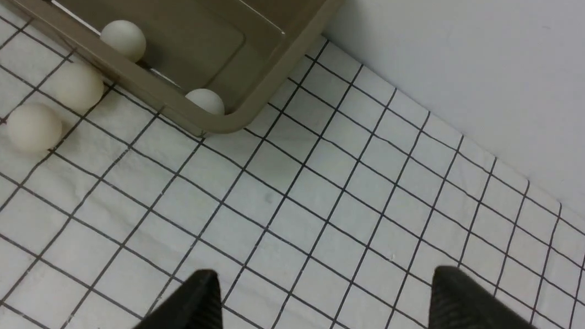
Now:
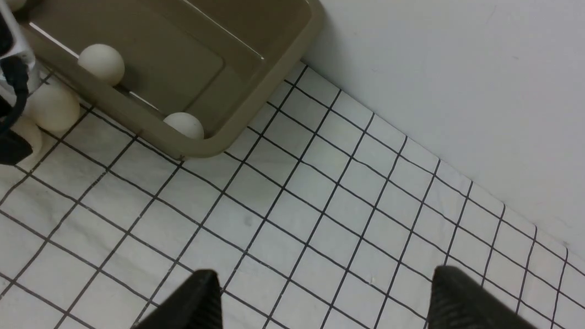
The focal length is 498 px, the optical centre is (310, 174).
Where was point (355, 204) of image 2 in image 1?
[375, 181]
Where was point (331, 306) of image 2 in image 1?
[352, 282]
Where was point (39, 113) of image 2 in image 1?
[62, 91]
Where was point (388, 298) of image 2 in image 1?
[408, 275]
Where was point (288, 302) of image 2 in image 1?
[309, 278]
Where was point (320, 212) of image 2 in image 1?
[341, 189]
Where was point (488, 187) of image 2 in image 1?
[512, 163]
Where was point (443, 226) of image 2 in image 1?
[465, 203]
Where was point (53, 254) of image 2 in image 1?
[77, 231]
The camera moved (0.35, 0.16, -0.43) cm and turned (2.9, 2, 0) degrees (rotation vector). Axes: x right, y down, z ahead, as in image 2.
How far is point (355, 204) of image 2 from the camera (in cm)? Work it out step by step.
Same point in image 1: (375, 181)
Lens distortion: small
With the camera's turn undone = (375, 181) rotated by (-2.9, -2, 0) degrees = (358, 206)
Disparity in x = 358 − 355 = 3 px, too small to triangulate
Estimated depth ≈ 54.2 cm
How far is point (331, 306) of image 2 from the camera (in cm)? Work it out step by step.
Same point in image 1: (352, 282)
Lens distortion: small
With the camera's turn undone = (352, 282) rotated by (-2.9, -2, 0) degrees = (335, 308)
Disparity in x = 335 − 331 = 4 px, too small to triangulate
Estimated depth ≈ 48.4 cm
